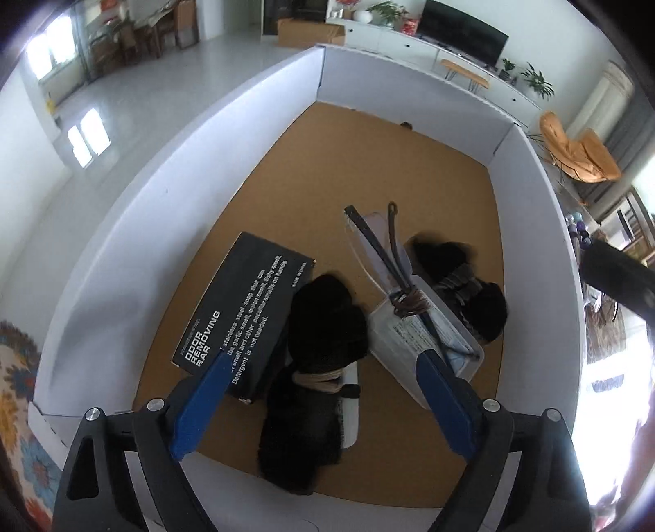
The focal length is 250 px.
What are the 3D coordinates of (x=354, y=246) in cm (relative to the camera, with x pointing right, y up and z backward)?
(3.0, 3.4, -22.6)

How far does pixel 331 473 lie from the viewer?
150 mm

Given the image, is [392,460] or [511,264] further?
[511,264]

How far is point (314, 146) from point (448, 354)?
0.884 feet

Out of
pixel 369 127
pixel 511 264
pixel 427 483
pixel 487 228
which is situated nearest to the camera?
pixel 427 483

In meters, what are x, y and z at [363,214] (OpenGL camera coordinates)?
(0.042, 0.069, -0.242)

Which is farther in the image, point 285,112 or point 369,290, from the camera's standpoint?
point 285,112

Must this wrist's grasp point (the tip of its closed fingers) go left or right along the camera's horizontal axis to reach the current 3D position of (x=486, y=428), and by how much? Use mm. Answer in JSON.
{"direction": "right", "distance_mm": 50}

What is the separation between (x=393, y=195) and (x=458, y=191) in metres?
0.10

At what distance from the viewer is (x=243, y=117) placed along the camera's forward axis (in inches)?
7.80

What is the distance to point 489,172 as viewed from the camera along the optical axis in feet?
1.01

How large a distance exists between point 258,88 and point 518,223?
32.4cm

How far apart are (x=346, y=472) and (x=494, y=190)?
0.39 meters

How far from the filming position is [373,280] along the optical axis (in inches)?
8.30

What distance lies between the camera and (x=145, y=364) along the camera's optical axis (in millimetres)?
169

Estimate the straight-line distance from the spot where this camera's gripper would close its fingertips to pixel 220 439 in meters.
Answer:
0.11

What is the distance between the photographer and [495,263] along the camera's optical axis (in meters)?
0.24

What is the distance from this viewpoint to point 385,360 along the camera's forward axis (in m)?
0.18

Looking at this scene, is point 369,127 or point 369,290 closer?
point 369,290

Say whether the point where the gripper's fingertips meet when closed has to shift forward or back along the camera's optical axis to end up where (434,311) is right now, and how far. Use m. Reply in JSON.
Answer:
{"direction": "forward", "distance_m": 0.041}

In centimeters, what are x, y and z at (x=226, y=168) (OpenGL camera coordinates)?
(-8.9, 11.0, -21.1)

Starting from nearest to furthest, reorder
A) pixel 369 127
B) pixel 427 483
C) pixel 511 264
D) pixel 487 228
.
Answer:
1. pixel 427 483
2. pixel 511 264
3. pixel 487 228
4. pixel 369 127

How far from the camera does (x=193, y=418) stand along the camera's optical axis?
6.8cm

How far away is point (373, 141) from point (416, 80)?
12.3cm

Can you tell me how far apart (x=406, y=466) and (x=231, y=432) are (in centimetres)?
13.9

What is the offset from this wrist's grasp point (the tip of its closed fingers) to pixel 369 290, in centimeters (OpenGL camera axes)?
(4.1, 2.9, -8.1)

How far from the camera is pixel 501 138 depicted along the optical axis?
264mm
